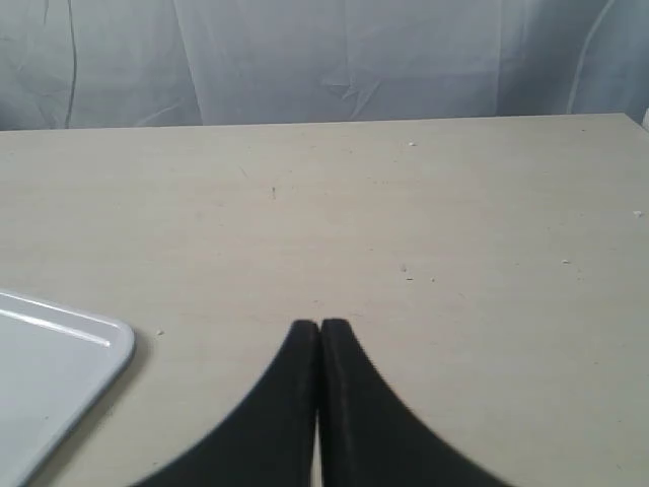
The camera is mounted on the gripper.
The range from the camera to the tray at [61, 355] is 35 cm.
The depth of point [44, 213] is 52 cm.
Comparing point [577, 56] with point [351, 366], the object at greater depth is point [577, 56].
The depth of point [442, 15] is 73 cm.
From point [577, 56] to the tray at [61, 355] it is 78 cm.
